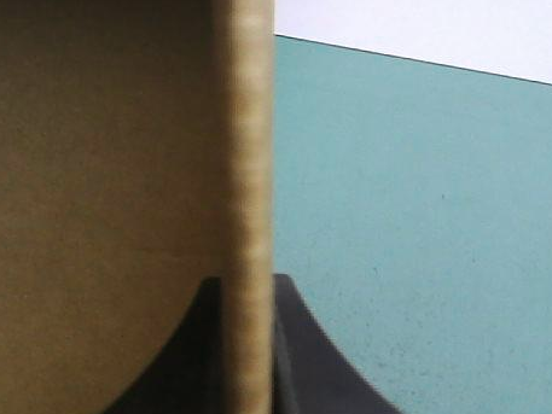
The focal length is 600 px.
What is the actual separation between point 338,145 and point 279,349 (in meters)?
0.438

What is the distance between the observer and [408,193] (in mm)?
503

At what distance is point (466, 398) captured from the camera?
0.432 metres

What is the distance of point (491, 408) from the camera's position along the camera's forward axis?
43.1 cm

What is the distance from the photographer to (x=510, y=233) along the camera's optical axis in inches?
19.37

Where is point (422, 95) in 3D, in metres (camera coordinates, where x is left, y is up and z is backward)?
(-0.133, 0.102, -0.550)

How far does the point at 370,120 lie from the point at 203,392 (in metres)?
0.476

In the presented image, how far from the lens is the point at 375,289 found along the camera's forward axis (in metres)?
0.463

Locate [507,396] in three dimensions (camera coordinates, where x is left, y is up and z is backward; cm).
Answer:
(-15.8, -12.9, -43.5)

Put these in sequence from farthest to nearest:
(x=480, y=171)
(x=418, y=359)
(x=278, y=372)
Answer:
(x=480, y=171) > (x=418, y=359) > (x=278, y=372)

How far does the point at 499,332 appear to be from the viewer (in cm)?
45.5

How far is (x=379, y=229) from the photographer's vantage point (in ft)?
1.593

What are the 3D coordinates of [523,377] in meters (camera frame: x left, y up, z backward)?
(-0.172, -0.118, -0.442)

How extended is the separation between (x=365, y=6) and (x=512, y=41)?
0.140 meters

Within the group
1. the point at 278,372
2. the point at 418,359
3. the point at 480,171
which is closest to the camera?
the point at 278,372

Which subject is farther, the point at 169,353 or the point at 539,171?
the point at 539,171

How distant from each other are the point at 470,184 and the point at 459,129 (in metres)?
0.055

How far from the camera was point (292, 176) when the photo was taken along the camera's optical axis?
1.649 ft

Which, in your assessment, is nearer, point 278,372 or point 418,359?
point 278,372

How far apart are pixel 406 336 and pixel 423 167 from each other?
5.77 inches

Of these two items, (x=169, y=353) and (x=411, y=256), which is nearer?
(x=169, y=353)

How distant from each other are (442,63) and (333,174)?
17.2 centimetres

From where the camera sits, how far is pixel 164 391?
7.9 cm
